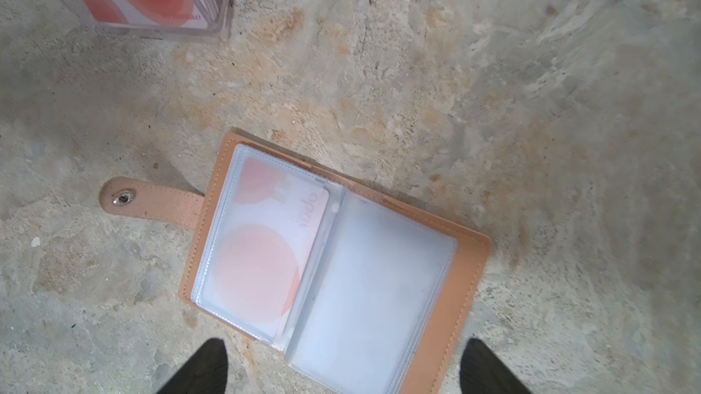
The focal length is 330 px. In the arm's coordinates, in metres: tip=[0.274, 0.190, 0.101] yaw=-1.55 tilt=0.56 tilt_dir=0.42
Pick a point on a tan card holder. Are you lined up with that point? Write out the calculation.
Tan card holder: pixel (342, 278)
Where the gripper would land: (378, 276)
Error right in the picture ≈ -0.020 m
Error up in the picture ≈ -0.004 m
Picture right, in the arm's axes = (cos(yaw), sin(yaw)) = (cos(-1.55), sin(-1.55)) = (0.021, -1.000)
Picture up, in the arm's axes = (-sin(yaw), cos(yaw)) = (1.000, 0.021)
Move = error right · picture right + error up · picture up = -0.020 · (0.021, -1.000) + (-0.004) · (1.000, 0.021) = (-0.004, 0.020) m
Goal = tip + move = (0.274, 0.190) + (-0.004, 0.020) = (0.270, 0.210) m
Distance to move = √((-0.004)² + 0.020²) = 0.02040 m
Lined up (within 0.02 m)? 0.02040 ≥ 0.02, so no
